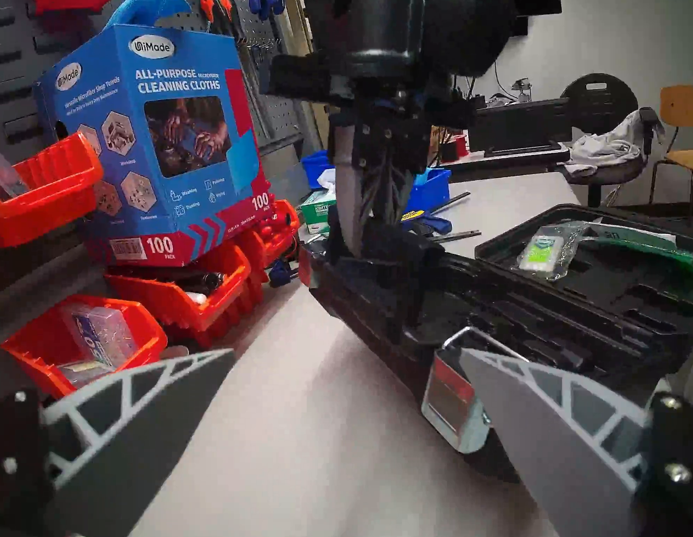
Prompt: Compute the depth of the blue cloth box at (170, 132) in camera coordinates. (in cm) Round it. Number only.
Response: 32

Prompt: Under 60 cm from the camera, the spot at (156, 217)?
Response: yep

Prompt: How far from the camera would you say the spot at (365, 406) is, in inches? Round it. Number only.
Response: 13

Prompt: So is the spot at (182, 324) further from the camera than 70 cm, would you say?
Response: nope

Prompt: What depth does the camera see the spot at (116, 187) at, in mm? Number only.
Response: 330

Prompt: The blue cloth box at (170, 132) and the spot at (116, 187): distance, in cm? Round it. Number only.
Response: 8

